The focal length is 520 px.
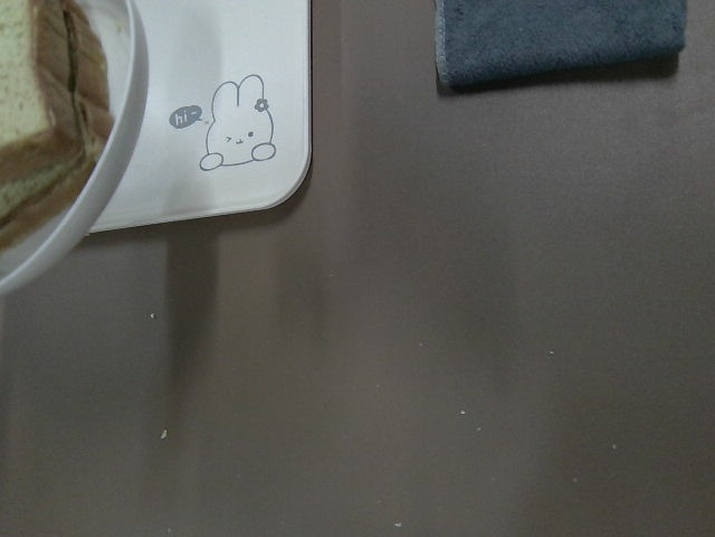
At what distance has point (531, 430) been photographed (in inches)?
10.27

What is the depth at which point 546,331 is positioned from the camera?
0.265m

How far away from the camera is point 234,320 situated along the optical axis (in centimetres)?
33.5

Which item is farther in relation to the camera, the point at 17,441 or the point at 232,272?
the point at 17,441

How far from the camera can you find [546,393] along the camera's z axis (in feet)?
0.856

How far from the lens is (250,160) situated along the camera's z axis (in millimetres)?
346

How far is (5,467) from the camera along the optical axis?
391 millimetres

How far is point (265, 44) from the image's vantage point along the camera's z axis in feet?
1.171

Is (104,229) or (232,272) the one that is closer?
(232,272)

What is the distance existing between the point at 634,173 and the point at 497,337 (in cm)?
10.7

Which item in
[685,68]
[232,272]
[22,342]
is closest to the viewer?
[685,68]

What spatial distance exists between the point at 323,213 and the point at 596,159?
0.157m

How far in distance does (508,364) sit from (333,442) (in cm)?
11.0

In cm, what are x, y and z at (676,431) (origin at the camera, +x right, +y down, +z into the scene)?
(14.7, 7.6, 23.8)

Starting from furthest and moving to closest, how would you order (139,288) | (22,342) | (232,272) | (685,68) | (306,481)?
(22,342)
(139,288)
(232,272)
(306,481)
(685,68)

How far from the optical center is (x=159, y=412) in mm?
346

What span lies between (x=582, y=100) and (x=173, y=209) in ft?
0.884

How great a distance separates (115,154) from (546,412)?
0.754ft

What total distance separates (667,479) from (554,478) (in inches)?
1.94

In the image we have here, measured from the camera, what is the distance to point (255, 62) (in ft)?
1.173

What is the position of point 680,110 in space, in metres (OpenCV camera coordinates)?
(0.161, -0.078, 0.257)

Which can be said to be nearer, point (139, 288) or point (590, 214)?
point (590, 214)

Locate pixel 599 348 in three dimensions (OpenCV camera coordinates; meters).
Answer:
(0.119, 0.040, 0.255)
